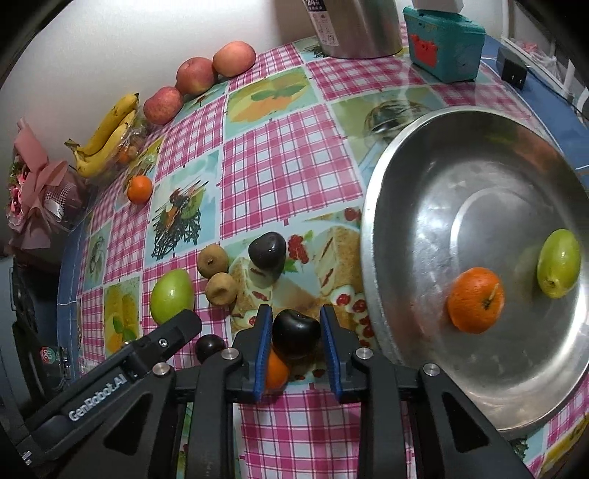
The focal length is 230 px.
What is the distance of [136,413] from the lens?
4.4 centimetres

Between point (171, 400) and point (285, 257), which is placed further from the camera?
point (285, 257)

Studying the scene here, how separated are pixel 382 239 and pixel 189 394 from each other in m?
0.116

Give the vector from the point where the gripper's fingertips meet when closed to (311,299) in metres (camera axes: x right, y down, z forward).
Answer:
(0.011, -0.006, 0.019)

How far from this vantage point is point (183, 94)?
0.308 metres

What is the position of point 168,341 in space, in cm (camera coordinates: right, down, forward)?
(-7.3, 5.2, 11.1)

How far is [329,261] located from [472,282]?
0.306 ft

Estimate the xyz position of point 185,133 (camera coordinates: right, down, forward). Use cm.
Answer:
(-16.0, -17.7, 27.2)

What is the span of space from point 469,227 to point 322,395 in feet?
0.500

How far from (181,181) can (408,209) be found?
243mm

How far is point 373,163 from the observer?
0.160 meters

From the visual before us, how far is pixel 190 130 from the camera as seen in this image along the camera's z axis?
0.882ft

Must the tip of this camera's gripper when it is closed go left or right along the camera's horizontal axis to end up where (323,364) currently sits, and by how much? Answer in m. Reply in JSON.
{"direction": "right", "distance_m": 0.018}

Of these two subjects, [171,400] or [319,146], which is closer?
[171,400]

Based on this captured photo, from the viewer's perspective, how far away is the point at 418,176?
0.132 metres

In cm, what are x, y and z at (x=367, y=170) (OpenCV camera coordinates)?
(5.8, -6.4, 16.0)

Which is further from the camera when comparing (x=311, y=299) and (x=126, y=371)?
(x=311, y=299)

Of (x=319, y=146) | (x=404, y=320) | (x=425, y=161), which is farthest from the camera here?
(x=319, y=146)

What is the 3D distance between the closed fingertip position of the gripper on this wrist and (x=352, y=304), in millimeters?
38

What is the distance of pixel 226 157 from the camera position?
0.722 ft

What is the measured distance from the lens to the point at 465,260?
0.118 m

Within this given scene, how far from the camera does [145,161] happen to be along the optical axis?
298 millimetres

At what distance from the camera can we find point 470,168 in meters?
0.128

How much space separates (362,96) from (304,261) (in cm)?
18.1

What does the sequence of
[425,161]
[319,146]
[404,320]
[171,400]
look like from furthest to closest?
[319,146]
[425,161]
[404,320]
[171,400]

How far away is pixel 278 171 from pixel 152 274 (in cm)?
17.2

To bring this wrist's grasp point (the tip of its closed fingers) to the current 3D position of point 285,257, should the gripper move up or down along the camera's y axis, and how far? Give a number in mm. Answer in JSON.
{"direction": "up", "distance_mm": 34}
